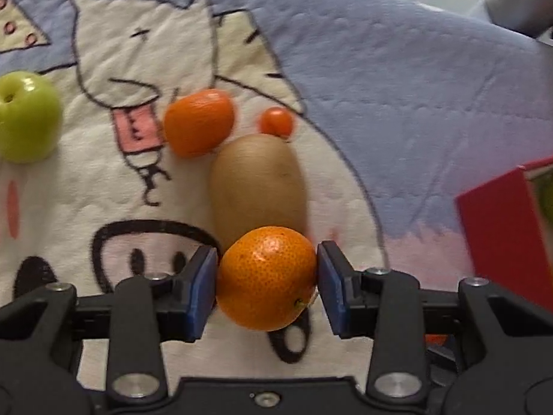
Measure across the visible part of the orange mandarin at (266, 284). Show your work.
Physical size ≈ 3.4 cm
Opposite edges: (263, 331), (270, 226)
Apparent size = sqrt((270 - 263)^2 + (331 - 226)^2) = 105 px
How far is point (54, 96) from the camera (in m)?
0.207
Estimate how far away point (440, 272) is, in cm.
27.0
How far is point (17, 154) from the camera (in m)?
0.200
